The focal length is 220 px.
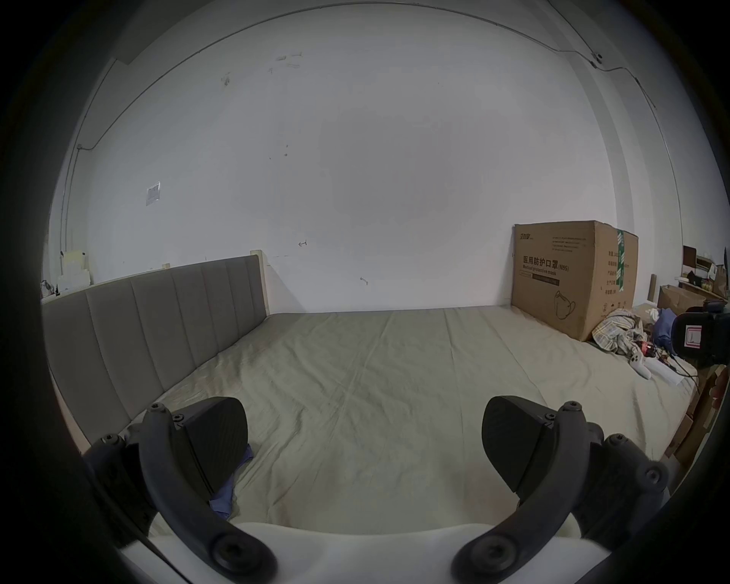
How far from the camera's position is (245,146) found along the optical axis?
39.76 inches

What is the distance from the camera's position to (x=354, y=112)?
3.128 ft

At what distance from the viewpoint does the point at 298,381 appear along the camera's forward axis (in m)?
0.548

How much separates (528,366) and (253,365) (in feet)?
2.864

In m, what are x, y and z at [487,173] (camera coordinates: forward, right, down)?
(1.002, 0.707, -0.691)

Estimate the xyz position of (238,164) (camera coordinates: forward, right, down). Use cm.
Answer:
(103.9, -79.2, -80.1)

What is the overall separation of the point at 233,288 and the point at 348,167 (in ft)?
2.784

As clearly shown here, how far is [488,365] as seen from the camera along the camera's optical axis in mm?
565

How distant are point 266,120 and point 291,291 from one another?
43.85 inches

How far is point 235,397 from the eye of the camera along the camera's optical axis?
45.5 centimetres

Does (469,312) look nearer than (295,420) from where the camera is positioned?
No

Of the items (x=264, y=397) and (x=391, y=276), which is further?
(x=391, y=276)

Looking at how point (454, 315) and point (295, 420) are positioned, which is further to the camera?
point (454, 315)

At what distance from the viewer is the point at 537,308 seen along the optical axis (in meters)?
0.897

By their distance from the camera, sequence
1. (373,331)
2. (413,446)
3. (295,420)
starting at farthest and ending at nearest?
(373,331) > (295,420) > (413,446)

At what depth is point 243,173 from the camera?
3.456 feet

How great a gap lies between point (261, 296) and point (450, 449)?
1.126m

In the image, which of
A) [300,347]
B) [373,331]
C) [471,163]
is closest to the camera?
[300,347]

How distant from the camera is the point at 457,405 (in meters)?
0.423

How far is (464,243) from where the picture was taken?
111.0 cm

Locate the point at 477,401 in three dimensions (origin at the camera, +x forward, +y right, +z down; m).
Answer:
(0.423, 0.263, 0.257)

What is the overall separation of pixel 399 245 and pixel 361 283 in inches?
11.50

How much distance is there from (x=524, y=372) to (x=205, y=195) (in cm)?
186.2
